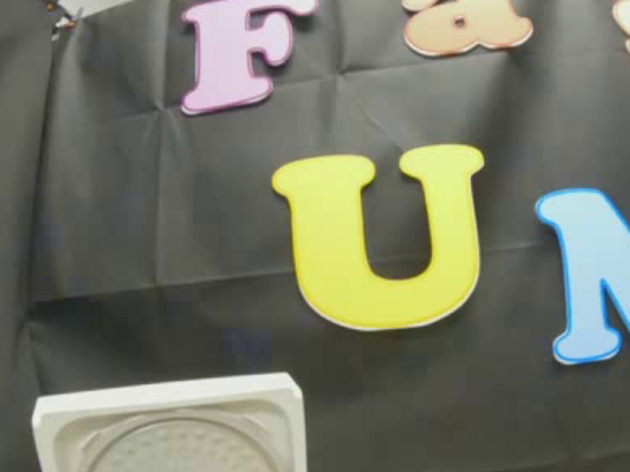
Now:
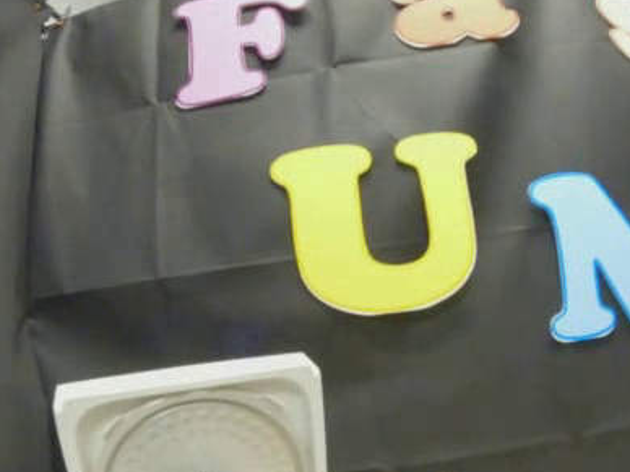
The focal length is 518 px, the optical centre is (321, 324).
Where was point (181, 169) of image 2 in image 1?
[183, 176]
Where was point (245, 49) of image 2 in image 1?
[253, 55]
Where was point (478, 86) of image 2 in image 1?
[488, 97]
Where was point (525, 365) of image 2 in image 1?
[524, 386]
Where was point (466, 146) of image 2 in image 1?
[473, 159]
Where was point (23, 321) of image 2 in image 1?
[23, 325]
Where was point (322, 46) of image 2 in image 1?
[330, 52]
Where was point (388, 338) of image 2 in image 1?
[385, 355]
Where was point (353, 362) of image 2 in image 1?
[348, 377]
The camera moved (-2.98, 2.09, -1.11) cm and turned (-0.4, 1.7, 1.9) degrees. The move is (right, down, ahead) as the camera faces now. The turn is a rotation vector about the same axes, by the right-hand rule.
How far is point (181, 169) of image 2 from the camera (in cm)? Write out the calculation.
Same point in image 1: (183, 176)
Lens distortion: too large to triangulate
Depth by eye ≈ 91.2 cm
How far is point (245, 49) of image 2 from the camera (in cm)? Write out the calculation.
Same point in image 1: (253, 55)
Lens distortion: too large to triangulate
Depth by eye ≈ 92.6 cm
